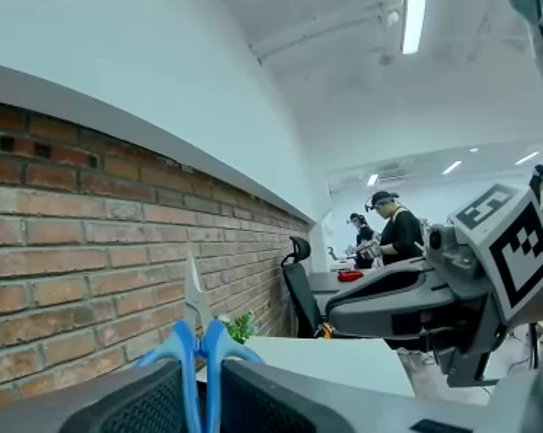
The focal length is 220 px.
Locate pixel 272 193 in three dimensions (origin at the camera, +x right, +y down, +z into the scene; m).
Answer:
(0.010, -0.131, 1.313)

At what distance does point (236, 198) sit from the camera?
1.145 meters

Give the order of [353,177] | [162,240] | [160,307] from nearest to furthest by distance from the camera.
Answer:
[160,307] < [162,240] < [353,177]

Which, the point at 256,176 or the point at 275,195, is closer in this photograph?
the point at 256,176

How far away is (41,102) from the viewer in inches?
9.54

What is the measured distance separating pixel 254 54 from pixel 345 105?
1735mm

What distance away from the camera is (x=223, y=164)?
2.534ft

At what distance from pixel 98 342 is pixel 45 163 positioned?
406 mm

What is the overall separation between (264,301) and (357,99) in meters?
3.123

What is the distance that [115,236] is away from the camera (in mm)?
427

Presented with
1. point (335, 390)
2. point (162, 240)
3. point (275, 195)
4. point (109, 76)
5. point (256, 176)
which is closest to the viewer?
point (335, 390)

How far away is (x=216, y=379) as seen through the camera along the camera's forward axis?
8.9cm

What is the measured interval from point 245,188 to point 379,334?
98.6 cm

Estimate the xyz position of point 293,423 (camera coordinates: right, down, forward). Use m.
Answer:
(0.013, 0.068, 0.057)

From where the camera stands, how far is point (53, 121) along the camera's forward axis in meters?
0.317

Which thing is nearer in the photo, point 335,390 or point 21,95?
point 335,390

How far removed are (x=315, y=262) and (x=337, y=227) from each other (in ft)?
4.816

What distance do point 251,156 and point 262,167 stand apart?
143 millimetres

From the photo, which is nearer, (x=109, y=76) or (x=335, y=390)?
(x=335, y=390)

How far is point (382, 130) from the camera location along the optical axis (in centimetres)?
309.5

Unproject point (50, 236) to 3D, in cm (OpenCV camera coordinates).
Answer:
(-40.8, 2.1, 27.6)

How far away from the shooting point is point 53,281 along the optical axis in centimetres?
25.9

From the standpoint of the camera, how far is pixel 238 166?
2.856 ft
